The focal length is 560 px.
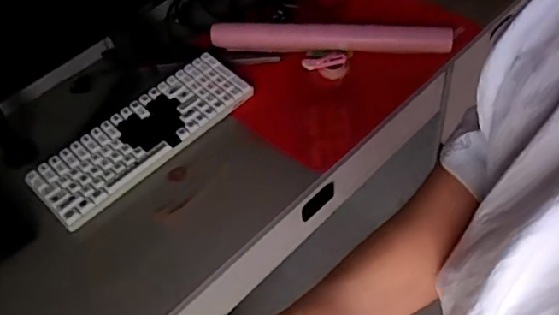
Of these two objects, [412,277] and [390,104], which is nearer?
[412,277]

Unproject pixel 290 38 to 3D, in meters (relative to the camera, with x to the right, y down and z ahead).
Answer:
(0.019, -0.209, 0.993)

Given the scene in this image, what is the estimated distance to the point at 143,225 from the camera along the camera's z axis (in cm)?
80.3

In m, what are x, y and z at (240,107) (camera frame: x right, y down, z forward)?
(-0.064, -0.082, 0.918)

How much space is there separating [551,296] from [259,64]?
0.79 m

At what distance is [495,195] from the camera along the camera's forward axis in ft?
0.99

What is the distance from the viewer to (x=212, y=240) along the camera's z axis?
826mm

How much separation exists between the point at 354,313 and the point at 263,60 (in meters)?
0.73

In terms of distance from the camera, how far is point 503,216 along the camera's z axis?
0.29 metres

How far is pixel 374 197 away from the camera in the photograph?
104.2cm

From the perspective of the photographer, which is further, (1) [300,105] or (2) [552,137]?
(1) [300,105]

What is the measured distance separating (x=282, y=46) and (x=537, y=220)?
0.79 meters

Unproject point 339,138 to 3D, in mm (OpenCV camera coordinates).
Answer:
(92, -29, 853)

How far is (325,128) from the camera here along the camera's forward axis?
2.845 feet

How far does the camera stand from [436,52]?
92.8 centimetres

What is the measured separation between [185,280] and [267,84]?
13.82 inches

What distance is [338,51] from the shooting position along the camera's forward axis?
3.146 ft

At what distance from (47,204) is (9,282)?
0.12 meters

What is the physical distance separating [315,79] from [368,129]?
14.0 centimetres

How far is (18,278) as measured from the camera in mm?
746

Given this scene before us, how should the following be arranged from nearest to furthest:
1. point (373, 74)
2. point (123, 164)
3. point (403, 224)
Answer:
point (403, 224) → point (123, 164) → point (373, 74)

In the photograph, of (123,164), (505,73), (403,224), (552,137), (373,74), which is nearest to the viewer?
(552,137)

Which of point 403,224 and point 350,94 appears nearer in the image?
point 403,224
